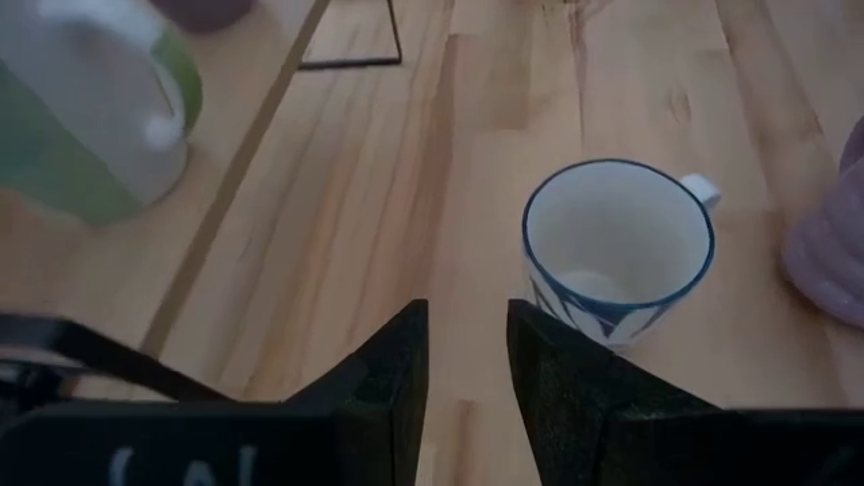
From the wrist camera view, how far is the smooth pale purple mug at pixel (824, 249) from the fingertips?
From the end effector fingertips to the smooth pale purple mug at pixel (824, 249) it is 25.4 cm.

How much up-down offset separates the green mug at pixel (100, 80) from the TCP's approach line in the tool frame?
In the tool frame, the up-or-down offset from the tool line to the green mug at pixel (100, 80) is 5.9 cm up.

State the distance between the gripper fingertips and the white handle at pixel (132, 27).
The Euclidean distance from the gripper fingertips to the white handle at pixel (132, 27) is 14.3 cm.

Does the hand's line of travel pass the white mug at pixel (616, 220) at a distance of 4.2 cm or less? (Y/N)
N.

